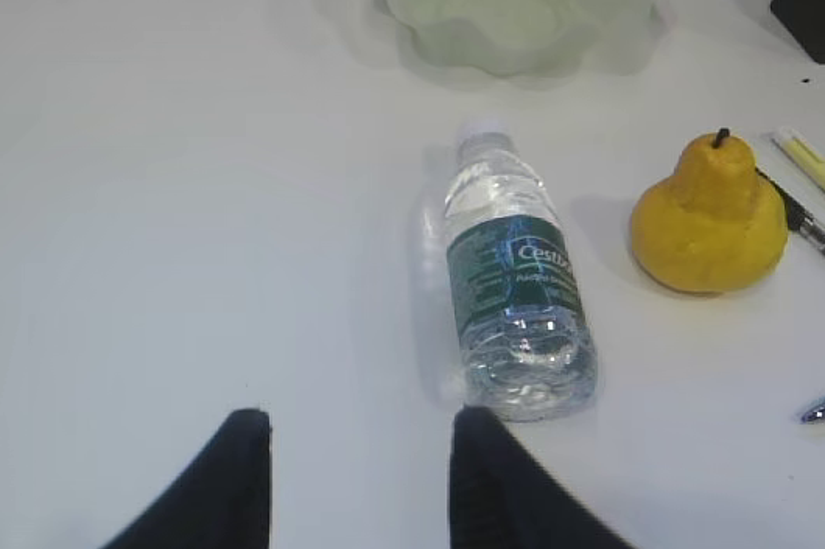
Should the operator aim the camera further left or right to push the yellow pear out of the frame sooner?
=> left
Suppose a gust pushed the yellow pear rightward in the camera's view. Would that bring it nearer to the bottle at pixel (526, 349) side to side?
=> no
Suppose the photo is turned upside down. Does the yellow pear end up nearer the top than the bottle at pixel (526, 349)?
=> no
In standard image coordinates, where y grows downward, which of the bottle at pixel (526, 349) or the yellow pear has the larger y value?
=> the bottle
